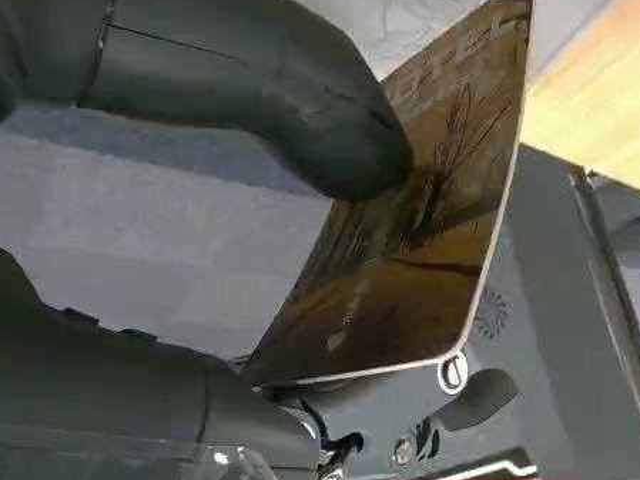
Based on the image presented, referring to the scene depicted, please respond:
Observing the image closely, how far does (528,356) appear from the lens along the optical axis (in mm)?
1046

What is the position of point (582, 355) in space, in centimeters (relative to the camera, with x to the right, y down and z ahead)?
(46.9, 20.7, 105.6)

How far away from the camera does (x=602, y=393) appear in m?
1.022

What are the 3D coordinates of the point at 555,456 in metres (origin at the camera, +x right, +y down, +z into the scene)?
(0.383, 0.353, 0.964)

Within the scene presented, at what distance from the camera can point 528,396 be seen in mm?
1032

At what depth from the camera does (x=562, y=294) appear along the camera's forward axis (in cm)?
112.5

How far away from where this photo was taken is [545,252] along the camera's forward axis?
1.171m

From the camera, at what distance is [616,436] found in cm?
97.6

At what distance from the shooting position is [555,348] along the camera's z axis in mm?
1042

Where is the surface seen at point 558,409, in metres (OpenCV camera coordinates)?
(0.389, 0.277, 0.968)

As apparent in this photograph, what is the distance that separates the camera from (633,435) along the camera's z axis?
99.2 cm

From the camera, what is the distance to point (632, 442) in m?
0.981
